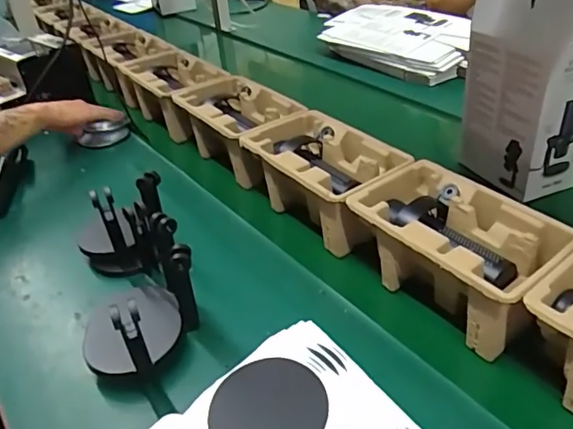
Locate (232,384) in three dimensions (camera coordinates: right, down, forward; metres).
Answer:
(-0.044, 0.143, 0.450)

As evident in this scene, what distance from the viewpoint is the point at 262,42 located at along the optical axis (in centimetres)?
145.1

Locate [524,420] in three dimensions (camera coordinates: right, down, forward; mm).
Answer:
(238, 204, 508)

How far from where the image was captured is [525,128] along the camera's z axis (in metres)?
0.688

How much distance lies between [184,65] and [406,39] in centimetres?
54.2

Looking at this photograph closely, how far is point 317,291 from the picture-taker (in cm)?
62.9

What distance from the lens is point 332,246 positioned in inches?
26.89

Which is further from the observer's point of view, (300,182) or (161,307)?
(300,182)

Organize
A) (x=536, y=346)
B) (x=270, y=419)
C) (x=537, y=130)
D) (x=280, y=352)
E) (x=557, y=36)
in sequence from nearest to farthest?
1. (x=270, y=419)
2. (x=280, y=352)
3. (x=536, y=346)
4. (x=557, y=36)
5. (x=537, y=130)

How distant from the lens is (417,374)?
0.522 metres

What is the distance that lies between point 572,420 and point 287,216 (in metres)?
0.438

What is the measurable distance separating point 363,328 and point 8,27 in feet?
4.165

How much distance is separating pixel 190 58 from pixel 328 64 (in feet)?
1.212

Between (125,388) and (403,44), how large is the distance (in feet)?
3.232

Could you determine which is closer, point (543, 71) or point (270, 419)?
point (270, 419)

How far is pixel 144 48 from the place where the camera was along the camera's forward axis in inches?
47.19

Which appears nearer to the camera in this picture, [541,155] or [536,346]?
[536,346]

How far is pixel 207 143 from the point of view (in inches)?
35.09

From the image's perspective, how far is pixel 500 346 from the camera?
52.3 centimetres

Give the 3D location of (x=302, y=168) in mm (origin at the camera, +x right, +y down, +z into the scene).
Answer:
(23, -62, 672)

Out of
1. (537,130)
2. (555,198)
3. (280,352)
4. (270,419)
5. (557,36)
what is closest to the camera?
(270,419)

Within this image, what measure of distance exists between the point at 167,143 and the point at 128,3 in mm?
1252

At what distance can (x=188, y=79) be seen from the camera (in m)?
1.036
